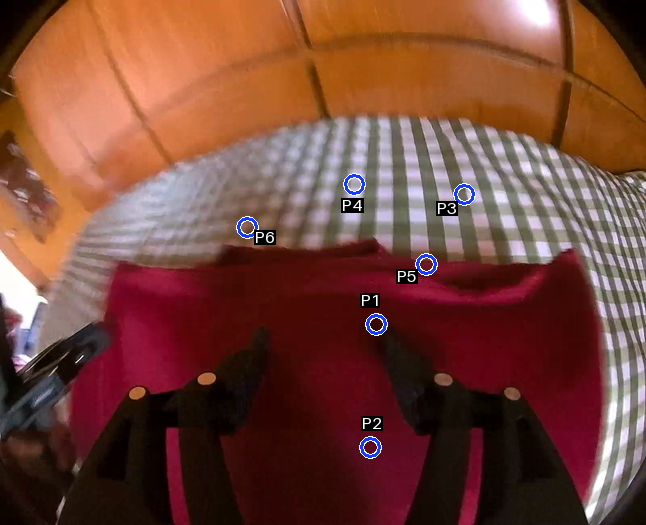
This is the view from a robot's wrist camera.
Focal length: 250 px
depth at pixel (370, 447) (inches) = 3.6
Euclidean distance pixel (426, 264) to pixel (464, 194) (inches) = 4.1
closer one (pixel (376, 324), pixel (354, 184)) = pixel (376, 324)
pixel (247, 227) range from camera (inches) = 8.8
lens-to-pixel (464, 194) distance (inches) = 7.3
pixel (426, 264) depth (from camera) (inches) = 5.3
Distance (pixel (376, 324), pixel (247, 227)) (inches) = 6.2
